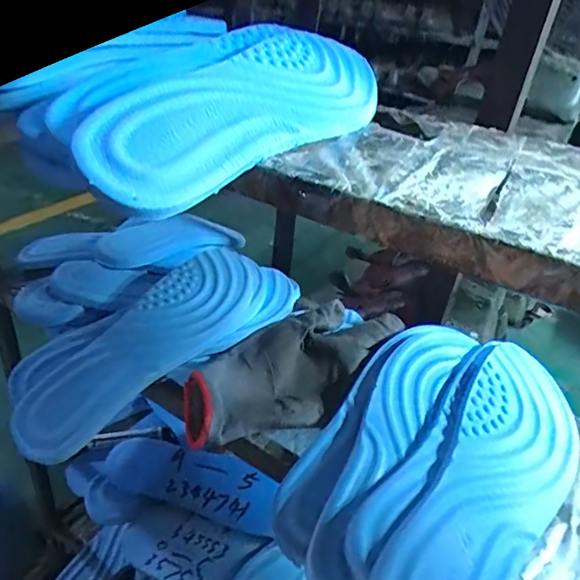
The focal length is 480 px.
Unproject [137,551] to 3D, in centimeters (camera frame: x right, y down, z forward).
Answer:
(-19.4, 33.4, 61.8)

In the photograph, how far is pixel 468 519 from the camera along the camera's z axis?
0.29 m

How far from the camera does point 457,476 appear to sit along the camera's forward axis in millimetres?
306

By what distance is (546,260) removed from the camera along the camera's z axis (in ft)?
0.61

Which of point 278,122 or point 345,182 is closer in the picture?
point 345,182

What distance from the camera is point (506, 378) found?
0.39m

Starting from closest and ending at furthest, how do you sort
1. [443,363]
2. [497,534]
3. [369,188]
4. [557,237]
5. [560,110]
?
[557,237]
[369,188]
[497,534]
[443,363]
[560,110]

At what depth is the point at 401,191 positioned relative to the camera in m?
0.23

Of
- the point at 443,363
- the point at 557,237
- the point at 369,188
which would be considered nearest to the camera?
the point at 557,237

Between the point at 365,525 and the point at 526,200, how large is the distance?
0.20m

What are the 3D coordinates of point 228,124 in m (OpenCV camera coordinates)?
(-0.030, -0.081, 0.237)

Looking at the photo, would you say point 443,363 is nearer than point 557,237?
No

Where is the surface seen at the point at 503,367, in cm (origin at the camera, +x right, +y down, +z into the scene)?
(17.5, 6.3, 39.8)

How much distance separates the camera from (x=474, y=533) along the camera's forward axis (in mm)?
282

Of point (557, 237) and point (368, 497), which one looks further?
point (368, 497)

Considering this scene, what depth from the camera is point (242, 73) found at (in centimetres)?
27.5

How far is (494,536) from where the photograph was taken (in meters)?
0.29

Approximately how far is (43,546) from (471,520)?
2.047 feet

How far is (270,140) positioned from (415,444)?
0.22 meters

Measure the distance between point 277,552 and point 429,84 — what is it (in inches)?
28.10

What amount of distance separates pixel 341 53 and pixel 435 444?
288 mm

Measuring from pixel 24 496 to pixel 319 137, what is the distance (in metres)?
0.75

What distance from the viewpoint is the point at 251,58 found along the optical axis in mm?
290
